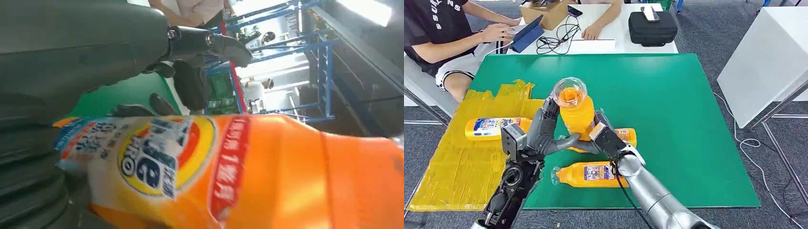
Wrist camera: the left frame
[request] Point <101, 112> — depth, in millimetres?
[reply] 452 millimetres
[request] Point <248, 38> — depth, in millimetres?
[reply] 3203 millimetres
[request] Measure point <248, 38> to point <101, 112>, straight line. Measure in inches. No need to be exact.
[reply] 124 inches
